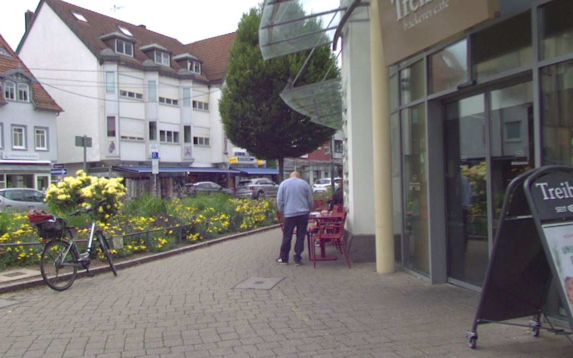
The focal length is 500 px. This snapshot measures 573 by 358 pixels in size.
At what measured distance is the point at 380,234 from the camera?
27.0ft

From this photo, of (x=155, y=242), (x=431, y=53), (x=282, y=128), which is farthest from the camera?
(x=282, y=128)

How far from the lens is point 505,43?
19.8ft

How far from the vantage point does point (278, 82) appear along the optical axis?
18.3 meters

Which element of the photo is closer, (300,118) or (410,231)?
(410,231)

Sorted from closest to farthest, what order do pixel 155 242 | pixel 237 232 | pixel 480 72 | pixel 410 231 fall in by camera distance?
pixel 480 72 < pixel 410 231 < pixel 155 242 < pixel 237 232

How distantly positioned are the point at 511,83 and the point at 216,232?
8195 millimetres

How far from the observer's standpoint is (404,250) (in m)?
7.48

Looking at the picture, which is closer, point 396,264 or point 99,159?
point 396,264

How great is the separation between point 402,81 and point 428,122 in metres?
0.67

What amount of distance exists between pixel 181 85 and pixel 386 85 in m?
34.6

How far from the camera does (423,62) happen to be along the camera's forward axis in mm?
7351

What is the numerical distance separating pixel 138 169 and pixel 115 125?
13.0 feet

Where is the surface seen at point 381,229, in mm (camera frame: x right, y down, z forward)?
(1488, 801, 8277)

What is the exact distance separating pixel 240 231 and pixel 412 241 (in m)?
6.74

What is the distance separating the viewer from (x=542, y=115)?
16.0 feet

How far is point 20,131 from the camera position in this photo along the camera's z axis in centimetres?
2817

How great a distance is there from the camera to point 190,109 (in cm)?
4004

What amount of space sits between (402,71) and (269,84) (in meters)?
11.3

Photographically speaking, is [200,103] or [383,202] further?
[200,103]

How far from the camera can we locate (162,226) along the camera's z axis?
430 inches

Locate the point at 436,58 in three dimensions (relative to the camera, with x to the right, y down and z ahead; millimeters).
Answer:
(1890, -1491, 6687)

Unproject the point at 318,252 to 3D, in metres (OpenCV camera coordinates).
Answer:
(0.58, 1.35, 9.50)
